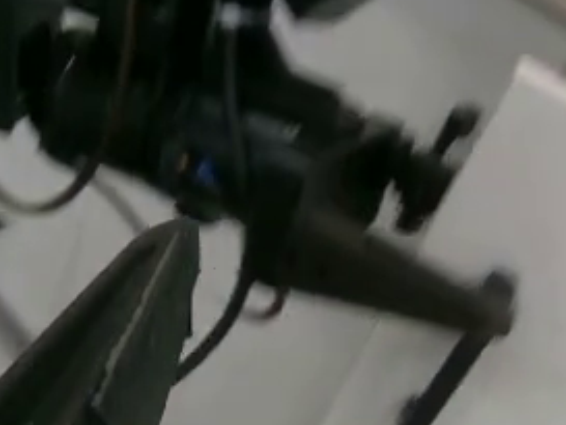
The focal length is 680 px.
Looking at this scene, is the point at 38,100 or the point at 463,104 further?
the point at 463,104

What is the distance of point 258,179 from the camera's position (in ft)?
0.805

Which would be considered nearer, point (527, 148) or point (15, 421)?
point (15, 421)

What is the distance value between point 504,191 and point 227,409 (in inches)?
19.27

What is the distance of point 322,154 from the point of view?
252mm

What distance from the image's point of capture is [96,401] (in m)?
0.085

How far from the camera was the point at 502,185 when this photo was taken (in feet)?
0.864

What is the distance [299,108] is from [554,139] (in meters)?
0.099

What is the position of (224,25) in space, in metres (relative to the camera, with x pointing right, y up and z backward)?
(-0.019, 0.066, -0.256)

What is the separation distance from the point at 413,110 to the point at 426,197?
20.6 cm

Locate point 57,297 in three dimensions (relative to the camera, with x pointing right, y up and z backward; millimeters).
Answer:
(-266, -104, -879)

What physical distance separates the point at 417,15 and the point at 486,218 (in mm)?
236

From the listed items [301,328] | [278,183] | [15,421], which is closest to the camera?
[15,421]

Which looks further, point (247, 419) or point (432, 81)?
point (247, 419)

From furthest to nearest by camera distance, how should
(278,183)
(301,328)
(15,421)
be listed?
(301,328) > (278,183) > (15,421)

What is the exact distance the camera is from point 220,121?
10.12 inches

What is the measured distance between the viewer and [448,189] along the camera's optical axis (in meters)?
0.275

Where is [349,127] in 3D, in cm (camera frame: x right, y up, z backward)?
(2.6, 3.3, -26.7)

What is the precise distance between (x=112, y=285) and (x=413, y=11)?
15.89 inches

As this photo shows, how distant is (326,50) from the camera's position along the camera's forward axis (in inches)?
20.55

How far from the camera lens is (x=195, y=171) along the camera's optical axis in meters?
0.261

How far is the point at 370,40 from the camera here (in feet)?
1.617
